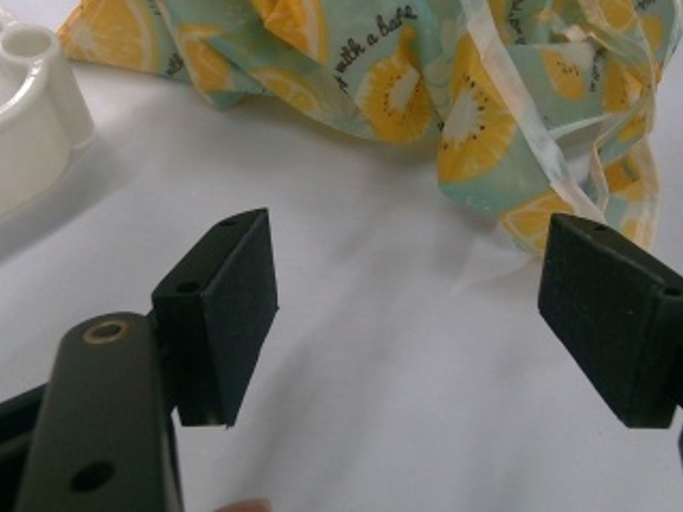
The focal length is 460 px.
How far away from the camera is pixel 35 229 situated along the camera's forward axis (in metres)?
0.159

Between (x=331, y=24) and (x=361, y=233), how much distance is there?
73mm

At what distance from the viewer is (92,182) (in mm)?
171

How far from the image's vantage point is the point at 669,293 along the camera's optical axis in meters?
0.072

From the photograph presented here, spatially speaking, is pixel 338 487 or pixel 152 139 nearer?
pixel 338 487

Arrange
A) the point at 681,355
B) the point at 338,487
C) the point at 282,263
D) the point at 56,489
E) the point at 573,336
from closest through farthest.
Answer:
the point at 56,489, the point at 681,355, the point at 573,336, the point at 338,487, the point at 282,263

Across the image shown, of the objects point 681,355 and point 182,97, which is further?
point 182,97

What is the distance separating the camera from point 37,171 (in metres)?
0.154

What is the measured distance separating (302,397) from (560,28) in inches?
8.94

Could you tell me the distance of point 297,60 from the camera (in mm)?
171

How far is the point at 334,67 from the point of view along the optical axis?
15.2cm

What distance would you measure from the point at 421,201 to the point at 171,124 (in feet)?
0.343

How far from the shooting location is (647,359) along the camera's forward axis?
0.075 meters

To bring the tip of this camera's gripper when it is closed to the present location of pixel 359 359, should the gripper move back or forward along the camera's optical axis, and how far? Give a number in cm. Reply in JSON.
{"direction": "forward", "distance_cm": 4.7}

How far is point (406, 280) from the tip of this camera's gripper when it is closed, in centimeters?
6.7

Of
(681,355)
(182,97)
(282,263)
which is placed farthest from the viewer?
(182,97)

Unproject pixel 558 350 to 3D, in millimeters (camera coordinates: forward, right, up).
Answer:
(166, 81, -35)

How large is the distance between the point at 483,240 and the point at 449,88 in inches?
2.42

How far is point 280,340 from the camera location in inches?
6.04

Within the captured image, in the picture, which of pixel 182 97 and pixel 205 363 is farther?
pixel 182 97

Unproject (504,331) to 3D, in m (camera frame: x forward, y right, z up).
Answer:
(0.167, 0.060, -0.028)

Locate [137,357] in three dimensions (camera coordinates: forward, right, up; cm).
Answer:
(6.8, -2.9, -1.4)

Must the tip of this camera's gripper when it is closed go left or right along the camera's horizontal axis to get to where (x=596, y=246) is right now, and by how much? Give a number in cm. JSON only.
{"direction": "right", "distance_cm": 3.7}

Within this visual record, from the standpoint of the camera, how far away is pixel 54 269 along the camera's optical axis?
0.505 feet

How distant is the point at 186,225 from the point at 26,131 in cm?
5.2

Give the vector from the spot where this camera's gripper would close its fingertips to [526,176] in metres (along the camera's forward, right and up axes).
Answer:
(0.037, 0.046, 0.021)

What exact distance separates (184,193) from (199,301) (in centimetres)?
11.2
